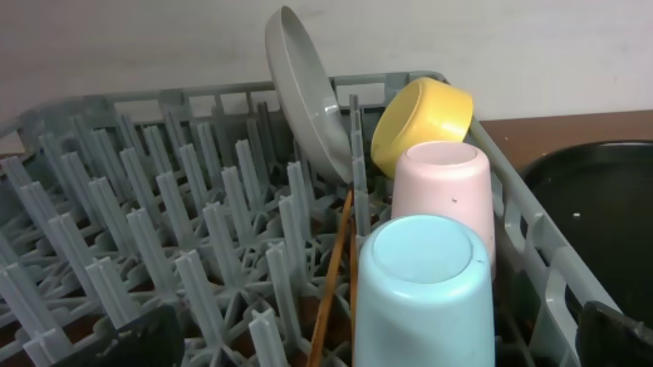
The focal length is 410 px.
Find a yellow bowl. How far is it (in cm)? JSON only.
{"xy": [427, 113], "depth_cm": 36.1}
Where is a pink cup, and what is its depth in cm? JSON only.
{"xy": [441, 182], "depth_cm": 23.1}
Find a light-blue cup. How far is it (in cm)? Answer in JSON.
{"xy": [425, 345], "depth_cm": 16.1}
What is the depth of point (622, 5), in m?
0.565
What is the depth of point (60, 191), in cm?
44.5
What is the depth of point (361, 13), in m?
0.548
